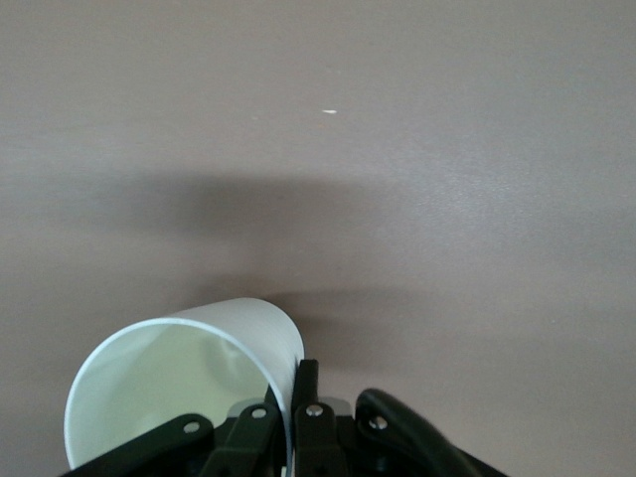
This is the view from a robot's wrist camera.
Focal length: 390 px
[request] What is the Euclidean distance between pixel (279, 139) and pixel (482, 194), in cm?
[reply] It's about 11.0cm.
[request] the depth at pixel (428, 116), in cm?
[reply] Around 19.8cm.
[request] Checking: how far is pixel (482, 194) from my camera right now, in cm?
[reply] Around 20.0cm.
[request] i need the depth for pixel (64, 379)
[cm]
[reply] It's 22.4cm away.
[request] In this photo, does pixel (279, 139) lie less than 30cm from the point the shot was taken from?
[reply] Yes.
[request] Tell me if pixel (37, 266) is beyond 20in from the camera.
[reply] No.
